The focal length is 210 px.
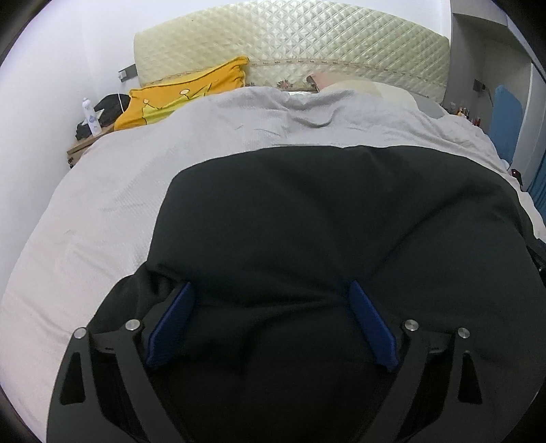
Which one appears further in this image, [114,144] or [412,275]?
[114,144]

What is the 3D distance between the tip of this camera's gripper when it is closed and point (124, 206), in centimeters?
30.5

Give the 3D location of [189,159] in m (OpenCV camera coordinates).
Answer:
(-0.149, -0.117, 0.347)

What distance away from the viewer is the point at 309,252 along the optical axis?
0.375 feet

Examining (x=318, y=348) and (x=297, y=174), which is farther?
(x=297, y=174)

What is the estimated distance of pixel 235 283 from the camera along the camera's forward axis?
4.21 inches

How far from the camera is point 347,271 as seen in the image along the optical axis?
11.5 cm

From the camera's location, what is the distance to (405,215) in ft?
0.392

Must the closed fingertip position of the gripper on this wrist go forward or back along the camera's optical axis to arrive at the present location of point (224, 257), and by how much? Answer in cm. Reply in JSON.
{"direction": "back", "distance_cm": 2.1}

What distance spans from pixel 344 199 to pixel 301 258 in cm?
4.5

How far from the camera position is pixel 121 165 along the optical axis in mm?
379

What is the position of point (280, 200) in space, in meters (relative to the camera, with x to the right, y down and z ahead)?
(0.005, -0.013, 0.120)

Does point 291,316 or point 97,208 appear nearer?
point 291,316

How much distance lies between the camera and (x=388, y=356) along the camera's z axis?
60 mm

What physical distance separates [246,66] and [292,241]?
3.121ft

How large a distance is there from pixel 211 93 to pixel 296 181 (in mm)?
699

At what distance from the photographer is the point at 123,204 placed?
0.293 metres

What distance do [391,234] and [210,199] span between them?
4.51 inches

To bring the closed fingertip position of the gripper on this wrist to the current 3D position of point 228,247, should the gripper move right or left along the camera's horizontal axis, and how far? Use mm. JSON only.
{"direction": "left", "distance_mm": 23}

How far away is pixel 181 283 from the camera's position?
10.5 cm

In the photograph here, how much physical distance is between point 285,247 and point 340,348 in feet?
0.201

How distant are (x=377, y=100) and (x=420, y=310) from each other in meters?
0.590

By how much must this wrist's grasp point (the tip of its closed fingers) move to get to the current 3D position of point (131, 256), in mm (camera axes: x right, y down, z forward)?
(-171, 4, 81)

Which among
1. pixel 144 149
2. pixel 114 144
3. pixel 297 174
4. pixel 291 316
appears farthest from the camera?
pixel 114 144

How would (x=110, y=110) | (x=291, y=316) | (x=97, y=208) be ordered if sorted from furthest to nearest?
1. (x=110, y=110)
2. (x=97, y=208)
3. (x=291, y=316)

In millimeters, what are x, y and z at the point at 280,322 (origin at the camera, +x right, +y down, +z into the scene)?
(5, 51, 101)

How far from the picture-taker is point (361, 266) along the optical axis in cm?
11.6
